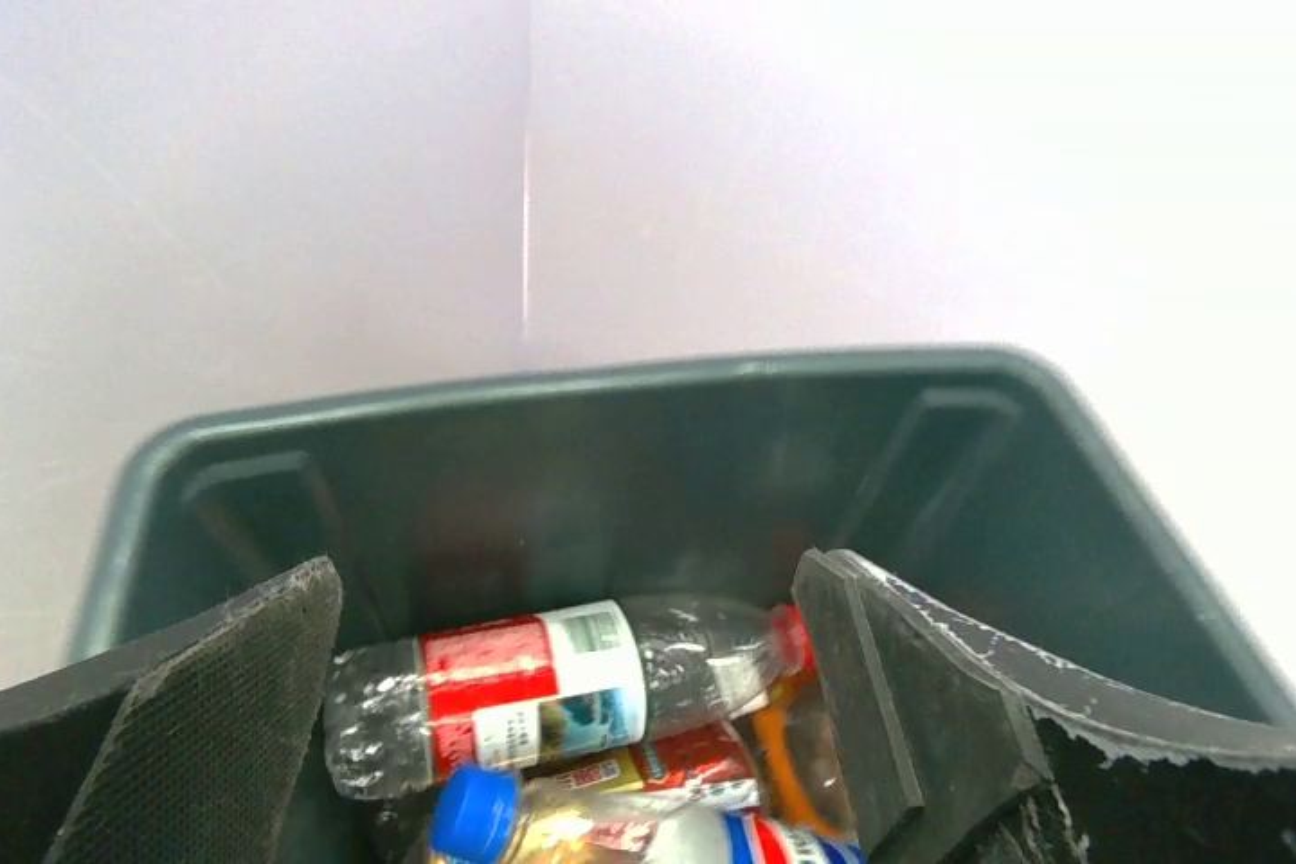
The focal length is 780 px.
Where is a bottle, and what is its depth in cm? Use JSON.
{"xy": [526, 692], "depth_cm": 32.4}
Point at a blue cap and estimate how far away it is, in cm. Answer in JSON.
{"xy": [472, 814], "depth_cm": 30.4}
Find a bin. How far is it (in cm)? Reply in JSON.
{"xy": [510, 495], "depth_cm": 29.0}
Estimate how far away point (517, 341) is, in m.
0.67
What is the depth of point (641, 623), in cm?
35.4
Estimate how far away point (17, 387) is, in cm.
29.9
